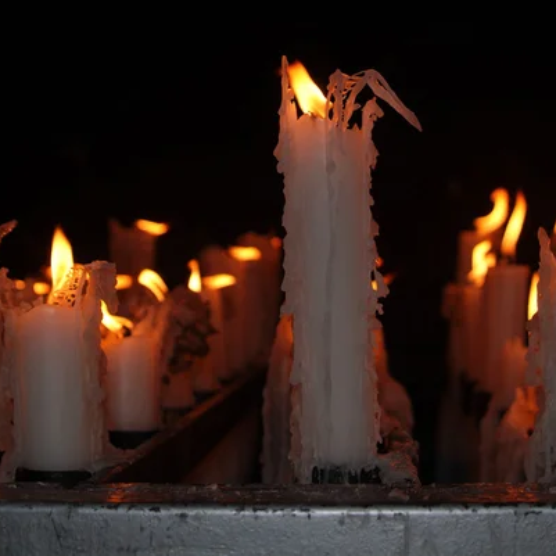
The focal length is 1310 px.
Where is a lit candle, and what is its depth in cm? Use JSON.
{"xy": [330, 266], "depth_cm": 80.3}
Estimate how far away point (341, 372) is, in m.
0.803
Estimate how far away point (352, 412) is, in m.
0.801
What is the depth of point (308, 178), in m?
0.806
